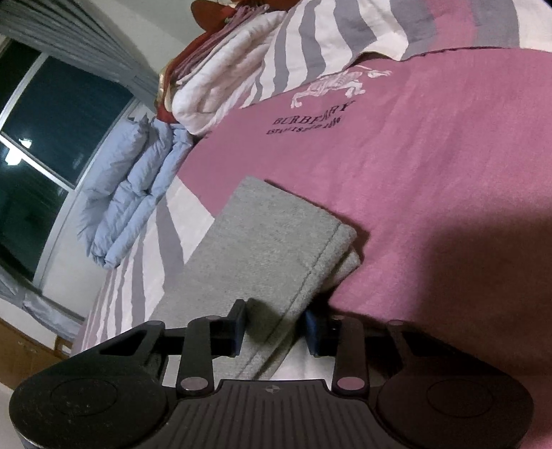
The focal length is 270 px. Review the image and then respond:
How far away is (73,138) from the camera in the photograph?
1.298 m

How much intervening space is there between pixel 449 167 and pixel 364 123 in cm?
9.3

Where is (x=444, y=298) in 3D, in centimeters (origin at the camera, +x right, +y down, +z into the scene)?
(6.7, 2.8, 8.7)

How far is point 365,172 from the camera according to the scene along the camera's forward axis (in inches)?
6.37

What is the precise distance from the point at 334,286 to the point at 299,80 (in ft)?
1.220

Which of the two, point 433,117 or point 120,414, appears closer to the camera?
point 120,414

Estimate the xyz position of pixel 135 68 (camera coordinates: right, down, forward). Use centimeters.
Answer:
(-84.7, -96.9, 125.6)

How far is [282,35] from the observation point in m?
0.411

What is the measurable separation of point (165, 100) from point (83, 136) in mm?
1150

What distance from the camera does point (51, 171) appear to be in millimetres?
1266

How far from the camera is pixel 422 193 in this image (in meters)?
0.122

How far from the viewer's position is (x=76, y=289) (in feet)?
4.708

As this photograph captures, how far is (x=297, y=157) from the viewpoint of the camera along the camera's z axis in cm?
24.1

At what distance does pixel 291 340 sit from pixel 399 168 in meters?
0.115

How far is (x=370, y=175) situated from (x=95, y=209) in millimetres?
844

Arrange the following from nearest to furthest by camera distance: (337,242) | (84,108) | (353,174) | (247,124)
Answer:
(337,242) < (353,174) < (247,124) < (84,108)

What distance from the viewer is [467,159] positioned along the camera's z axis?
0.109 m

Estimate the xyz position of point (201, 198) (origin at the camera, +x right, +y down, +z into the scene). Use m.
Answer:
(-0.113, -0.041, 0.394)

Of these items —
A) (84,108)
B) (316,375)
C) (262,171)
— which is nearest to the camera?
(316,375)

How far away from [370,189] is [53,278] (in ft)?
6.704

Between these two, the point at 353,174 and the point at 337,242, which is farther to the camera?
the point at 353,174

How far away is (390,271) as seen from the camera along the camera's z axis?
113 mm
